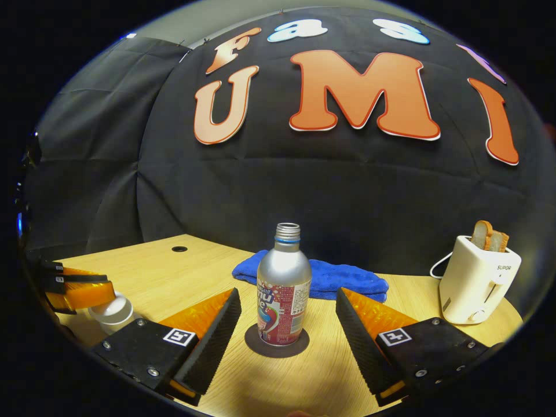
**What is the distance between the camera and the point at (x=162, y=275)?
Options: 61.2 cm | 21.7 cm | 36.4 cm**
36.4 cm

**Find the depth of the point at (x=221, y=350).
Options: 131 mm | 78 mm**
78 mm

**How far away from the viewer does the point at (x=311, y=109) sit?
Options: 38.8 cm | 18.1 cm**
38.8 cm

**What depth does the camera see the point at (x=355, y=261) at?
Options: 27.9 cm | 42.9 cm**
42.9 cm

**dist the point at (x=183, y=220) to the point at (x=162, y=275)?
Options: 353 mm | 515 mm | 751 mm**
353 mm

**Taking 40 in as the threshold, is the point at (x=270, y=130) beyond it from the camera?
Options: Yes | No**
No

